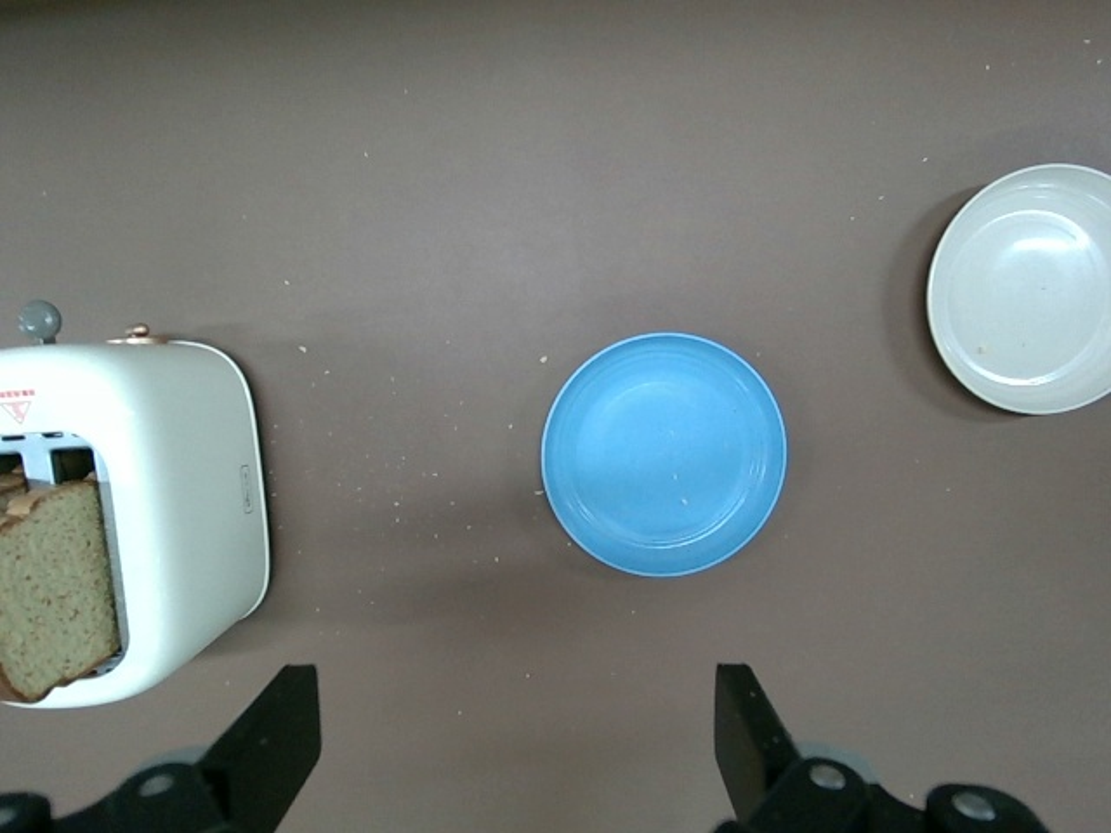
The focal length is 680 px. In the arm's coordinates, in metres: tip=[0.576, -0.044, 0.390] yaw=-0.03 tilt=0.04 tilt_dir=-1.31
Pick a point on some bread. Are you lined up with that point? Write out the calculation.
Bread: at (59, 629)
Where the gripper would land: (542, 440)
Offset right in the picture ≈ -0.266 m
Offset up in the picture ≈ -0.073 m
Picture right, in the arm's axes = (cos(yaw), sin(yaw)) = (cos(-0.03), sin(-0.03)) = (1.000, -0.030)
Picture up, in the arm's axes = (-sin(yaw), cos(yaw)) = (0.030, 1.000)
Move = offset right × picture right + offset up × picture up = -0.266 × (1.000, -0.030) + (-0.073) × (0.030, 1.000) = (-0.268, -0.065) m
New position = tip + move = (0.576, -0.044) + (-0.268, -0.065) = (0.308, -0.109) m
Distance to move = √((-0.268)² + (-0.065)²) = 0.276 m
Lined up (within 0.02 m)? 0.276 ≥ 0.02, so no
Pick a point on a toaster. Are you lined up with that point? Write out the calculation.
Toaster: at (141, 408)
Where the gripper would land: (542, 440)
Offset right in the picture ≈ -0.235 m
Offset up in the picture ≈ 0.045 m
Picture right, in the arm's axes = (cos(yaw), sin(yaw)) = (cos(-0.03), sin(-0.03)) = (1.000, -0.030)
Picture up, in the arm's axes = (-sin(yaw), cos(yaw)) = (0.030, 1.000)
Move = offset right × picture right + offset up × picture up = -0.235 × (1.000, -0.030) + 0.045 × (0.030, 1.000) = (-0.234, 0.052) m
New position = tip + move = (0.576, -0.044) + (-0.234, 0.052) = (0.342, 0.008) m
Distance to move = √((-0.234)² + 0.052²) = 0.240 m
Lined up (within 0.02 m)? 0.240 ≥ 0.02, so no
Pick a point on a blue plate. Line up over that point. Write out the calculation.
Blue plate: at (665, 438)
Where the gripper would land: (542, 440)
Offset right in the picture ≈ 0.101 m
Offset up in the picture ≈ -0.002 m
Picture right, in the arm's axes = (cos(yaw), sin(yaw)) = (cos(-0.03), sin(-0.03)) = (1.000, -0.030)
Picture up, in the arm's axes = (-sin(yaw), cos(yaw)) = (0.030, 1.000)
Move = offset right × picture right + offset up × picture up = 0.101 × (1.000, -0.030) + (-0.002) × (0.030, 1.000) = (0.101, -0.005) m
New position = tip + move = (0.576, -0.044) + (0.101, -0.005) = (0.677, -0.049) m
Distance to move = √(0.101² + (-0.005)²) = 0.101 m
Already lined up (within 0.02 m)? 0.101 ≥ 0.02, so no
